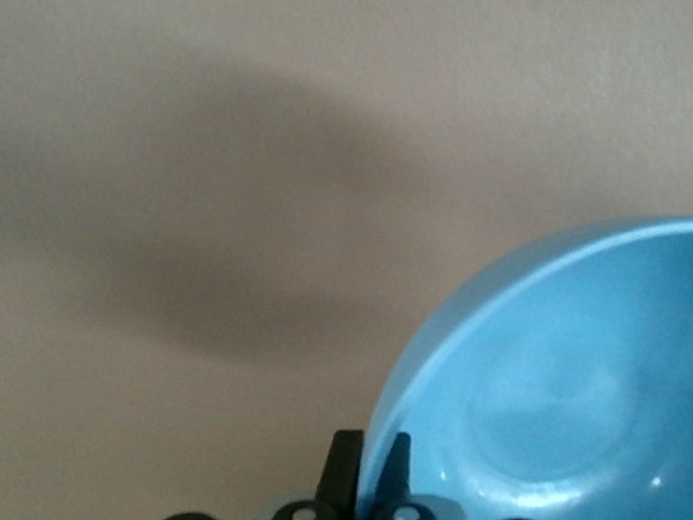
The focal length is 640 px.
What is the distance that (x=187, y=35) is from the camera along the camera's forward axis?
27.3cm

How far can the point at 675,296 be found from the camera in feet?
0.540

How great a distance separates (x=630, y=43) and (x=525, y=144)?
6.8 cm

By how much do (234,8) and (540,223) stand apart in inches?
6.91

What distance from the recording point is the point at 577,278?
16.5 centimetres

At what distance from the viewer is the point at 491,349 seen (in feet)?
0.573

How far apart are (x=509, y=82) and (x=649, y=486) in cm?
18.6

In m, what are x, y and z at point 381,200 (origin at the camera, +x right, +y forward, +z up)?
(0.017, 0.305, 0.029)

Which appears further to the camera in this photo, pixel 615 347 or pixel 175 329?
pixel 175 329

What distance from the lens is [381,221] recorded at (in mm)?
309

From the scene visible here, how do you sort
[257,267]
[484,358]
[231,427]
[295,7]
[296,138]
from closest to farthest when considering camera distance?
[484,358]
[295,7]
[296,138]
[257,267]
[231,427]

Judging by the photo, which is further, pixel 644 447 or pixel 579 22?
pixel 579 22

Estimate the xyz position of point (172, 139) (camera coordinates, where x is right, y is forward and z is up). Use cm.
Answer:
(-7.6, 28.8, 5.3)

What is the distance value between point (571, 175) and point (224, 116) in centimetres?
16.9

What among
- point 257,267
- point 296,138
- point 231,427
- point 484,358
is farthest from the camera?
point 231,427

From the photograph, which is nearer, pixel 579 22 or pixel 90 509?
pixel 579 22

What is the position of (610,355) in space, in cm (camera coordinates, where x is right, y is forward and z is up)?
(7.7, 17.7, -2.8)

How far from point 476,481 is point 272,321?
0.530 ft

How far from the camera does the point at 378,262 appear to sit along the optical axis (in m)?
0.317

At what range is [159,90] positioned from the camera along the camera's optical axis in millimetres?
280

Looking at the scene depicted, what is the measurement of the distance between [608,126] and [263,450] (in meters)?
0.247

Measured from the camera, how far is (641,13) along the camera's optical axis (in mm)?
282

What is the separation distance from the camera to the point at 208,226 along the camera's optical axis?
0.303 metres
